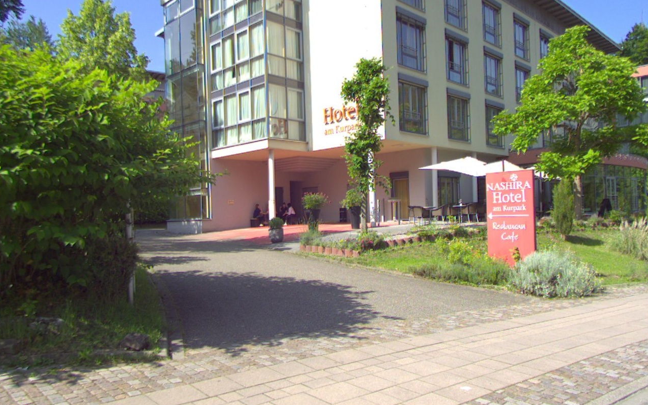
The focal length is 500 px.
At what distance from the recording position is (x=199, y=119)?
85.0ft

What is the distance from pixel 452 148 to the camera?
27.7 m

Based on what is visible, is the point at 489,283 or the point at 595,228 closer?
the point at 489,283

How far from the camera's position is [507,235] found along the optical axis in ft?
40.5

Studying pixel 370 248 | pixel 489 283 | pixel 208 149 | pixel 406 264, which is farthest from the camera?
pixel 208 149

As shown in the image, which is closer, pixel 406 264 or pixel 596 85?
pixel 406 264

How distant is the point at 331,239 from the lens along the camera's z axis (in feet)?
55.7

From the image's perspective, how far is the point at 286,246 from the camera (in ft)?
54.8

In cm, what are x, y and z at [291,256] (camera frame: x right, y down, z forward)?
(-97, 150, 1450)

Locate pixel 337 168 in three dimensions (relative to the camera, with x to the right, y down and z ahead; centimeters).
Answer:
(75, -192, 2952)

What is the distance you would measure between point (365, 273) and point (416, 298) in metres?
2.67

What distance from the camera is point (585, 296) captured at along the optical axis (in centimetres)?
1006

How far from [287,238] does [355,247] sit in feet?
18.4

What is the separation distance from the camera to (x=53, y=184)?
17.6ft

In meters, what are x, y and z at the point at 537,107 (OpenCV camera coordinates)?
(9.12, -3.90, 22.70)

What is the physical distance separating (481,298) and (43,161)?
781 centimetres

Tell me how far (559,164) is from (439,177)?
22.0ft

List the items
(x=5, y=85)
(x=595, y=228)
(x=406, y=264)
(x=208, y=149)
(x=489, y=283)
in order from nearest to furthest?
(x=5, y=85)
(x=489, y=283)
(x=406, y=264)
(x=595, y=228)
(x=208, y=149)

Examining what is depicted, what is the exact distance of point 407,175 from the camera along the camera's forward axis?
87.1ft

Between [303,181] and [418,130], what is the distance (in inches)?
368

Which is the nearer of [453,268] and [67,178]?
[67,178]

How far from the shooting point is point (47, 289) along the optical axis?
574 cm

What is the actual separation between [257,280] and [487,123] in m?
22.0
